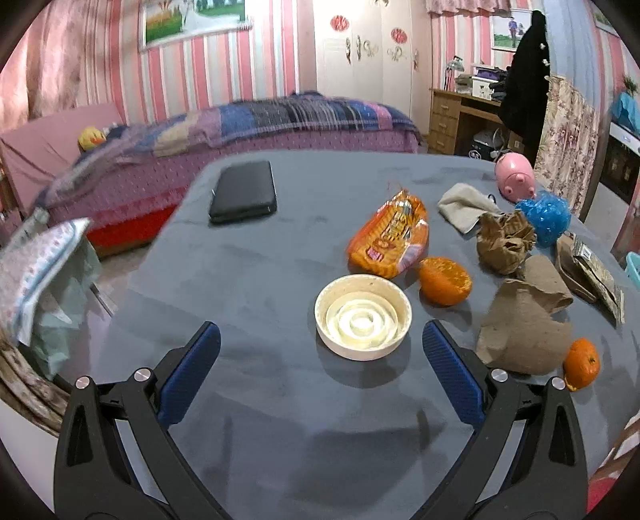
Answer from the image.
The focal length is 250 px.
[request] Between the white lid at column 363, row 316 and the beige cloth at column 464, row 204, which is further from where the shot was taken?
[reply] I think the beige cloth.
[request] what depth is the orange snack wrapper at column 390, row 236 at
In cm, please.
[reply] 22.4 cm or so.
[request] The black phone at column 244, row 191 nearer to the lens than the grey table at column 280, row 248? Reply YES or NO.
[reply] NO
[request] If you stretched a string from the orange snack wrapper at column 390, row 236 straight to the black phone at column 244, row 191, how long would it be, in cm?
[reply] Around 18.3 cm, point to point.
